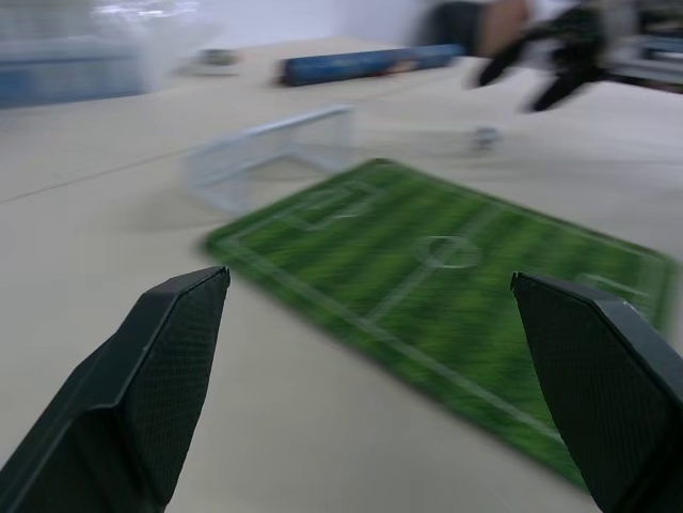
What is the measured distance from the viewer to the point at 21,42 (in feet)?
1.42

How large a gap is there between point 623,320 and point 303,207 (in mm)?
233

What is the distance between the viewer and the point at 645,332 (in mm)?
65

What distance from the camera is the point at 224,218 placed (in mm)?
271

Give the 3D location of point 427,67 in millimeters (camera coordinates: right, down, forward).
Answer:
(155, -329, 723)

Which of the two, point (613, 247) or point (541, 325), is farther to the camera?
point (613, 247)

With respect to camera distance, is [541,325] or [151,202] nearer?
[541,325]

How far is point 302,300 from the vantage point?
207 mm

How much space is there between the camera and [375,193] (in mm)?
309

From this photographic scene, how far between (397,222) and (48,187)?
0.807ft

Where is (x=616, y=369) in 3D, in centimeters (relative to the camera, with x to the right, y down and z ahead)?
(4.3, 1.7, 6.3)

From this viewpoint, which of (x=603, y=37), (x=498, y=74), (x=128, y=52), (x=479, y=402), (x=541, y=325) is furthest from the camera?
(x=128, y=52)

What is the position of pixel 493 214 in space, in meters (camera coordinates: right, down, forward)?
(0.108, -0.030, 0.292)

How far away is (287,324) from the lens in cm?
19.5

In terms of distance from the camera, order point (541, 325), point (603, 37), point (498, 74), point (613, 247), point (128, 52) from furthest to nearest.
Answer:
point (128, 52), point (498, 74), point (603, 37), point (613, 247), point (541, 325)

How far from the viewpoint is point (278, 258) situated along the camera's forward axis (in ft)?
0.77

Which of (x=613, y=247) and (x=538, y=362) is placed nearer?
(x=538, y=362)

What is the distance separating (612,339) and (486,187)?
28.6cm

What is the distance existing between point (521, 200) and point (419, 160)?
0.314 feet

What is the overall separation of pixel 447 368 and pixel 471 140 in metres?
0.31

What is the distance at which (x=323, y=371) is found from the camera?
6.81 inches

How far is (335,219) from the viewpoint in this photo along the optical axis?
274 millimetres

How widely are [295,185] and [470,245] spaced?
13.7 centimetres
